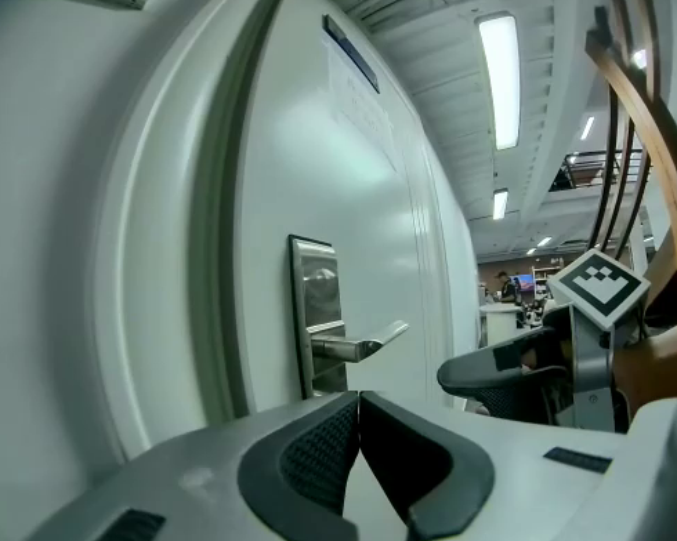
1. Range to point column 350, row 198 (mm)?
340 millimetres
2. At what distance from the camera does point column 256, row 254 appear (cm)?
19.1 centimetres
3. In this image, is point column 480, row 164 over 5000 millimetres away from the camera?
no
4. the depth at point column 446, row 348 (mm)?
820 millimetres
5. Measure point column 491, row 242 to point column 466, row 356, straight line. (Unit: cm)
493.6 centimetres
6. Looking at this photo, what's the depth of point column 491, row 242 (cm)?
386.5 centimetres
